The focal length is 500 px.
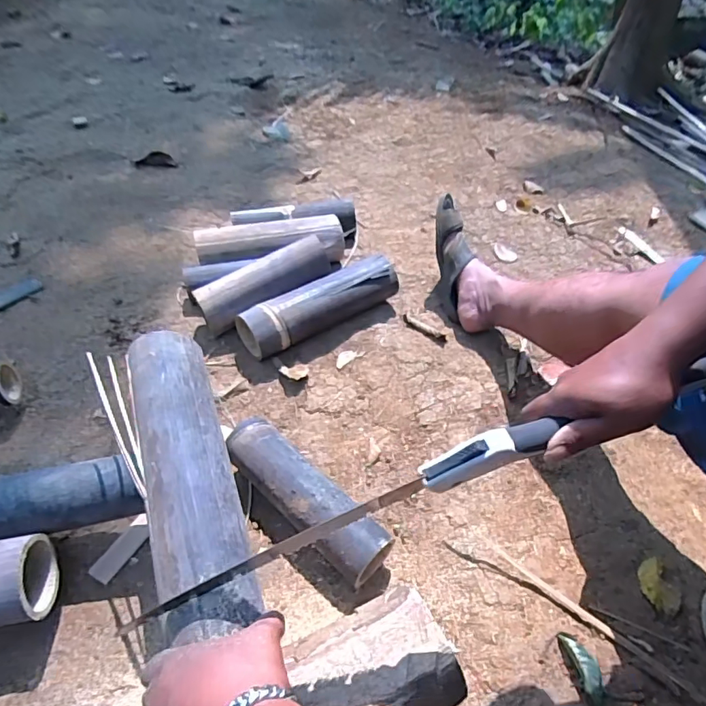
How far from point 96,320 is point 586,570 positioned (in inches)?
37.64

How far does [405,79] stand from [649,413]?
2115 mm

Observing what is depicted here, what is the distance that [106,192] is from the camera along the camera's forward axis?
137.3 centimetres

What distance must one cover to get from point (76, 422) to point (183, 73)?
5.854ft

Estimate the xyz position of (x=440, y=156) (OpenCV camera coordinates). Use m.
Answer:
(0.281, -0.604, 1.632)

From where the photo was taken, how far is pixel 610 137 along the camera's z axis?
1.68 metres

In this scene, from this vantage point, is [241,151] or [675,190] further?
[241,151]

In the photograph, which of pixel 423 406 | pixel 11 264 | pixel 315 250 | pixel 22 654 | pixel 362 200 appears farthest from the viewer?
pixel 362 200

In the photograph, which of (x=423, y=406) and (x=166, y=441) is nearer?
(x=166, y=441)

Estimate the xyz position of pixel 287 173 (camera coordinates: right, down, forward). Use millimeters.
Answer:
(-179, -497, 1499)

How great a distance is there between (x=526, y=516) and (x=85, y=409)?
71.3 cm

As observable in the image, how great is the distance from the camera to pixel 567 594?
59.7 centimetres

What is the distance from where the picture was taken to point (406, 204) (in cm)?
138.0

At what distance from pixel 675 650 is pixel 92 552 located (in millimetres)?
757

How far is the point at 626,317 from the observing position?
614 millimetres

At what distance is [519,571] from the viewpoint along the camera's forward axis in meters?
0.61

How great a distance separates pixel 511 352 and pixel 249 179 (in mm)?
924

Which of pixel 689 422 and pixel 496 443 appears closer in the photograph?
pixel 496 443

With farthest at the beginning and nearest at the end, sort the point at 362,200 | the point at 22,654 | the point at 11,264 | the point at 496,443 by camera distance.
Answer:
the point at 362,200, the point at 11,264, the point at 22,654, the point at 496,443

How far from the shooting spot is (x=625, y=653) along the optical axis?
543mm

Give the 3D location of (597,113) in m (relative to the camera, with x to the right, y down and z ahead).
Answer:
(0.886, -0.845, 1.853)

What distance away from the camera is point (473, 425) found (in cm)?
80.7

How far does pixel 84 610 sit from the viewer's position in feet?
1.93
